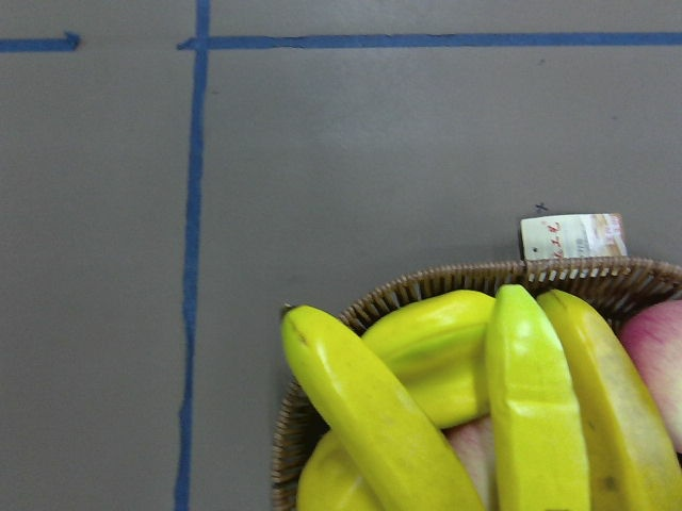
Prompt: What's the distance from my viewpoint to the point at 488,308? (Unit: cm) Leave out the unit.
Response: 27.0

Prompt: Farther one, the point at 187,142 or the point at 582,270?
Response: point at 187,142

Prompt: how far between the point at 44,142 and the point at 488,308
(Unit: cm) Leave out the unit.
Response: 31.7

Prompt: Depth to the point at 405,69, please. (Unit: cm) Leave out the unit.
Response: 35.2

